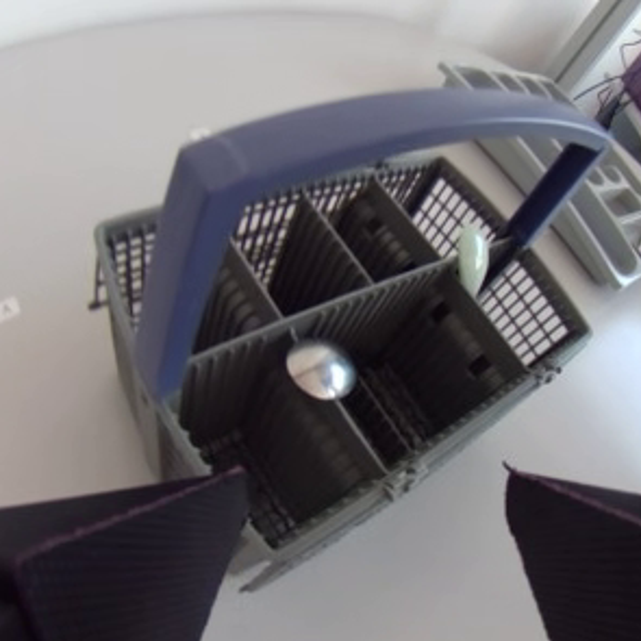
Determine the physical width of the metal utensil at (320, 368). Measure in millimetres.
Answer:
It measures about 30 millimetres.
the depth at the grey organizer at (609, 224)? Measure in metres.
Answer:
0.539 metres.
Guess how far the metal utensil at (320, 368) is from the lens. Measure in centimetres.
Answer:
20.2 centimetres or so.
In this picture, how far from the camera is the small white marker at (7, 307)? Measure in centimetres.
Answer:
Depth: 25.4 centimetres.
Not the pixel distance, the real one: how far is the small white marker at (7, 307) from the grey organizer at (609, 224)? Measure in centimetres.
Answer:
approx 61.0 centimetres
